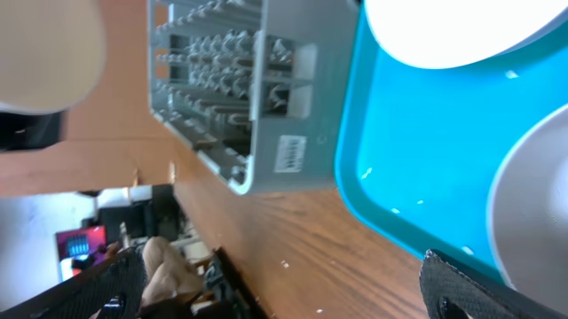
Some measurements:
Input: quick check: the white bowl located at (527, 204) left or right of the tool tip
Output: Right.
Input: tcp to the white bowl located at (527, 204) along the approach axis, how far
Output: 0.049 m.
